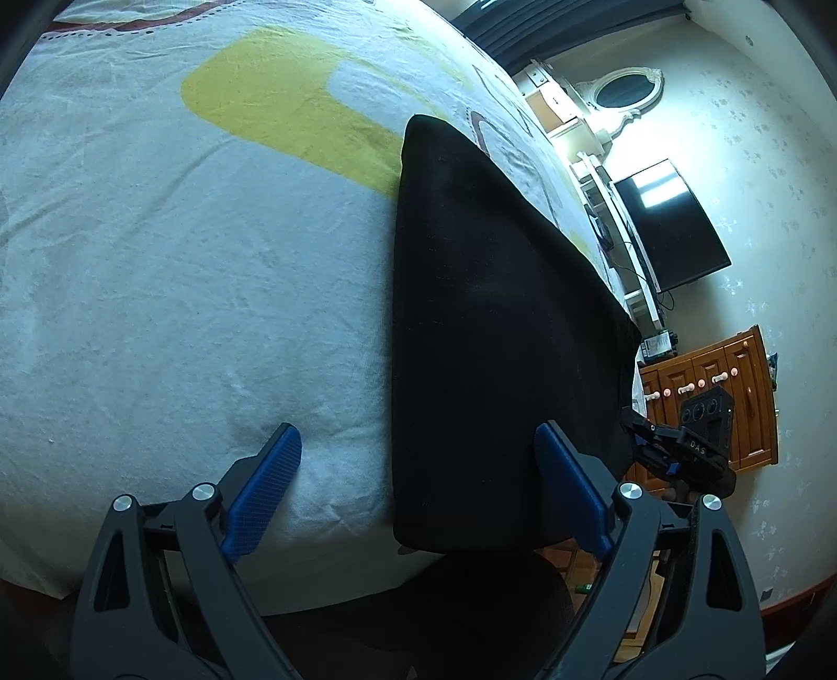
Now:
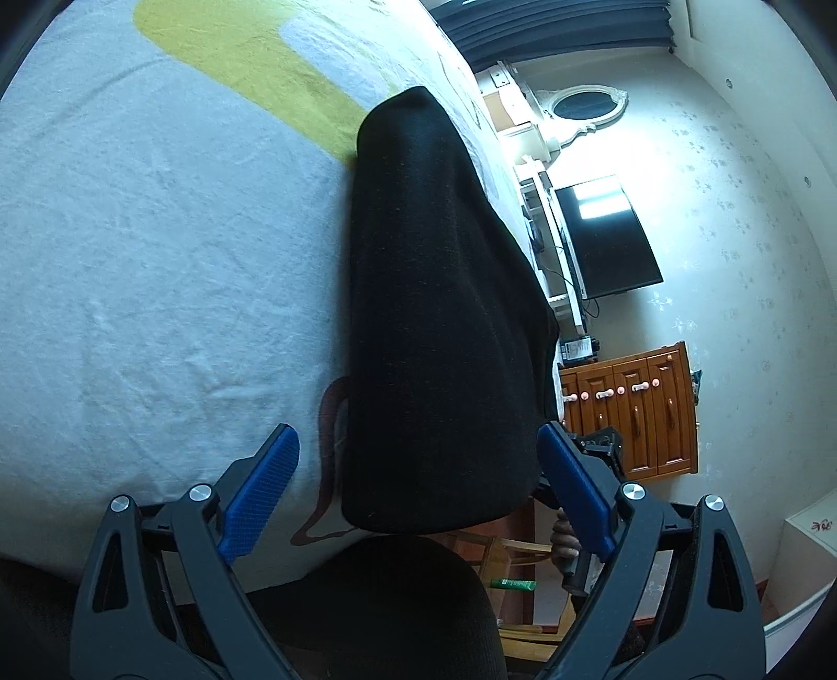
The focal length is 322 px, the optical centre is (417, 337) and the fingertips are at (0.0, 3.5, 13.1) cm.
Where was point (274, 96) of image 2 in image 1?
[342, 158]
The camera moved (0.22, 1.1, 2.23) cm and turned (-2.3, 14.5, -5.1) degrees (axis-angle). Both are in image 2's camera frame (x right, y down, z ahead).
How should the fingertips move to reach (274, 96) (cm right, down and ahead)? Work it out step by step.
Same point in image 1: (342, 158)
Lens distortion: too large to triangulate
Estimated depth ≈ 12.0 cm
Right of the camera ≈ -7.4 cm
Down from the camera ≈ -12.5 cm
From the fingertips = (right, down, depth) - fingertips = (-7.4, -12.5, 12.0) - (0.0, 3.5, 13.1) = (-7.4, -16.0, -1.1) cm
If I closed now, would that point be between the fingertips? no
